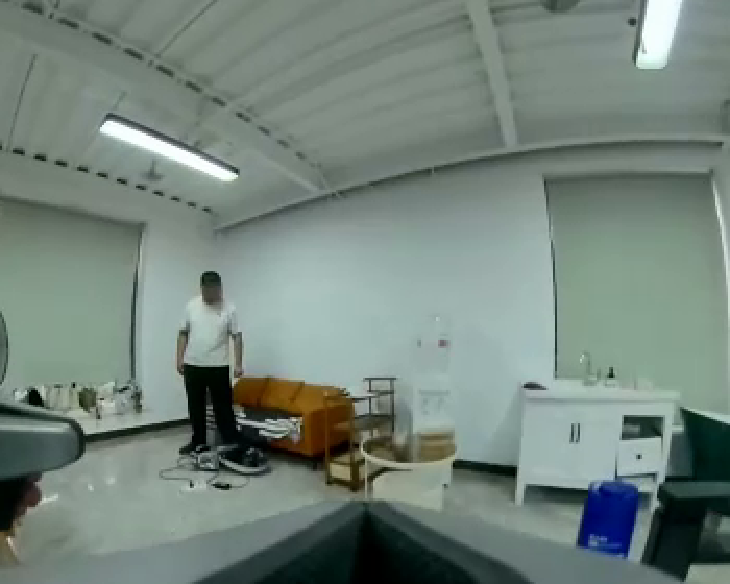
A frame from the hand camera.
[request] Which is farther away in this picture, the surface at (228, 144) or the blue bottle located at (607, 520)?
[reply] The surface at (228, 144).
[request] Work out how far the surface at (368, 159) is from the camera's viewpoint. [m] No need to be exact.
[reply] Around 3.3 m.
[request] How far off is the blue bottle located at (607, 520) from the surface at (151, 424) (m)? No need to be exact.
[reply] Around 4.6 m.
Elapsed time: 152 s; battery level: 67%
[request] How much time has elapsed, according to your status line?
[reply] 152 seconds
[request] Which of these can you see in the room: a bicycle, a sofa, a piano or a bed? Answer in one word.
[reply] Sofa
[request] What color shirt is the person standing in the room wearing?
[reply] The person is wearing a white shirt.
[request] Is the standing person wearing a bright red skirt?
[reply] No, the person is wearing dark trousers.
